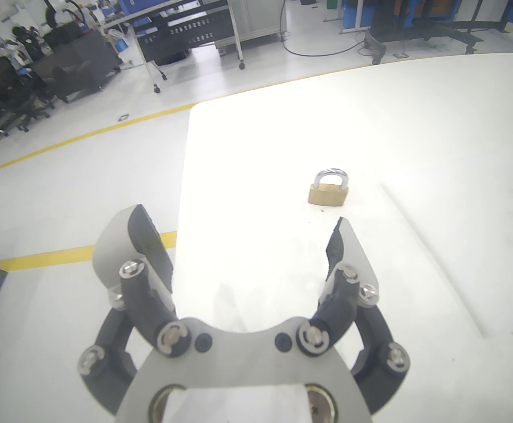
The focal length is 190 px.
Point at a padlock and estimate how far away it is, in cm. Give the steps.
Pixel: (323, 194)
Opposite edges: (311, 184), (348, 189)
Apparent size = sqrt((348 - 311)**2 + (189 - 184)**2) = 37 px
Physical size ~ 4.3 cm
Depth = focal length * physical size / apparent size = 190 * 4.3 / 37 = 22.1 cm
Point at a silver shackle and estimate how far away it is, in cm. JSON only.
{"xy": [326, 172], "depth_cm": 21.0}
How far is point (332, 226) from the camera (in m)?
0.240
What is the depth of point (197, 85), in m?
2.134
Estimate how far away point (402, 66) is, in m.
0.402
